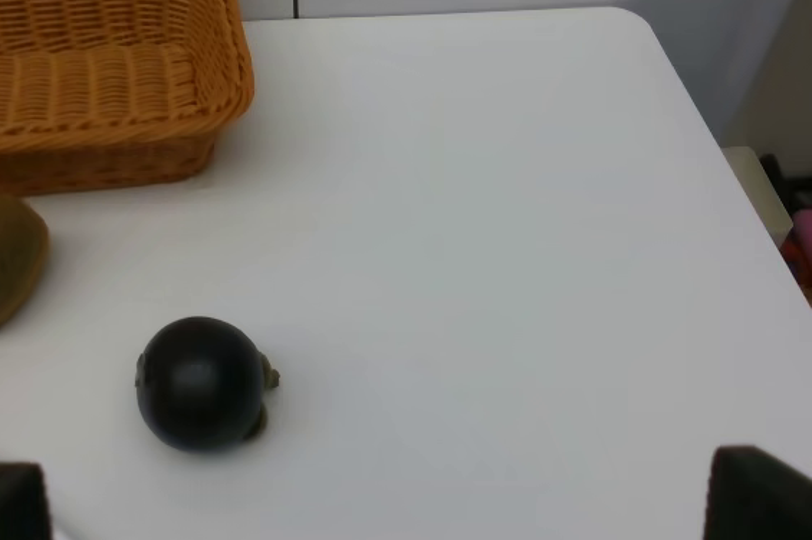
Does a rightward nudge carry the dark fruit at (203, 379) away from the centre or toward the centre of the image? Answer: toward the centre
To get the dark fruit at (203, 379) more centred, should the arm rotate the camera a bit left? Answer: yes
For the tan basket at (69, 72) to come early in a sideways sweep across the picture, which side should the sweep start on, left or right? Answer: left
